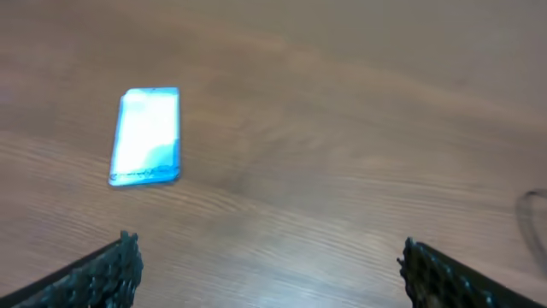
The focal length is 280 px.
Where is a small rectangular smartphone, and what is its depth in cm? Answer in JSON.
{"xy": [147, 136], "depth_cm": 35.9}
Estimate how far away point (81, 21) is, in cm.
48.5
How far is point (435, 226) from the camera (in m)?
0.357
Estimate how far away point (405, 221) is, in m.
0.354
